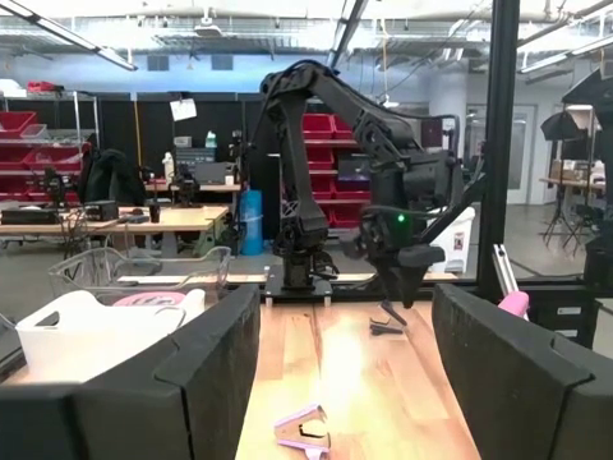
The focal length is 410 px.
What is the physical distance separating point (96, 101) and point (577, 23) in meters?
5.12

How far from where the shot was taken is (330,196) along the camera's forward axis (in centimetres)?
396.4

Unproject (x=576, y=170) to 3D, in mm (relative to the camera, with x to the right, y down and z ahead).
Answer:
(2834, -623, 4264)

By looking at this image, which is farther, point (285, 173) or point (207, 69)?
point (207, 69)

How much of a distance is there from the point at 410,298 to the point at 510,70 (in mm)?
446

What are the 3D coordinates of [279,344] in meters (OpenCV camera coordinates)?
(-0.040, 0.168, 0.608)

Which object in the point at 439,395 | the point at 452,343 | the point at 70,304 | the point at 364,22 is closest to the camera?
the point at 452,343

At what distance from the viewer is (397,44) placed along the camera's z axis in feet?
16.16

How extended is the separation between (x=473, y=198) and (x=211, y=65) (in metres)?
5.04

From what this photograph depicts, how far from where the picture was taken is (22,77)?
5.00 m

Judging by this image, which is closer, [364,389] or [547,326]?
[364,389]

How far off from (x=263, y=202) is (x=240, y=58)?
232.9cm

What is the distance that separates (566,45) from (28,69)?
630.7 centimetres

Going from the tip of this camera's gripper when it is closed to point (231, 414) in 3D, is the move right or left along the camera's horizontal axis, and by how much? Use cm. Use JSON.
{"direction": "left", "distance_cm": 2.6}

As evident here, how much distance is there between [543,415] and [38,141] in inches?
151.51

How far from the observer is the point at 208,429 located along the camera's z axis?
0.222ft

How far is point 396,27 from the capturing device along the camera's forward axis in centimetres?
484.4

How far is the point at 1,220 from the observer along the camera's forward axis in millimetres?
2190

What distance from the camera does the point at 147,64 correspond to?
16.765ft

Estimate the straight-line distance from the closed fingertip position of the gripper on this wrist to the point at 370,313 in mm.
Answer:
648

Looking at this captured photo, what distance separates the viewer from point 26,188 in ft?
10.21

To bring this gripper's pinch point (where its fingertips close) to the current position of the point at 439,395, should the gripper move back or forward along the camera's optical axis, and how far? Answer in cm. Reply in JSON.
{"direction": "forward", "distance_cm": 36.8}

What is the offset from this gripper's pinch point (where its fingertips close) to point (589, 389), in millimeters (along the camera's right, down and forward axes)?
(28, 2, -53)

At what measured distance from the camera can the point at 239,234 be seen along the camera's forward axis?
382.3 centimetres

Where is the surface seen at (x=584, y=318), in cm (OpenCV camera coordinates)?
(54.4, 17.4, 79.2)

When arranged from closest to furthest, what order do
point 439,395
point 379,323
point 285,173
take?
point 439,395, point 379,323, point 285,173

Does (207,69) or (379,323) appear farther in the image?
(207,69)
